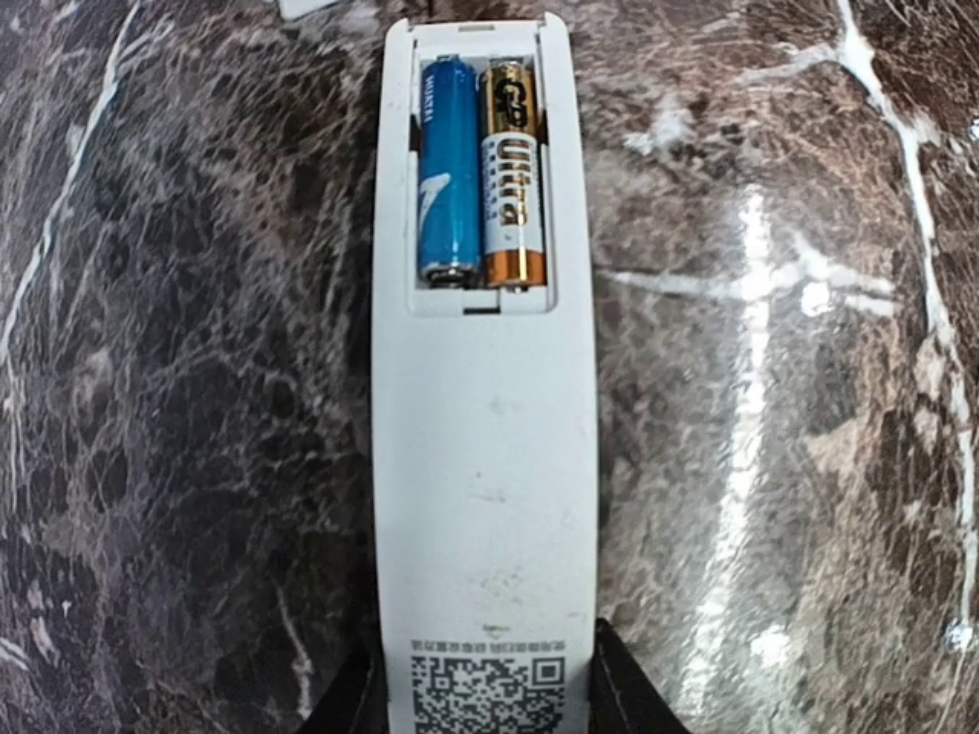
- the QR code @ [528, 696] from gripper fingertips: 3 centimetres
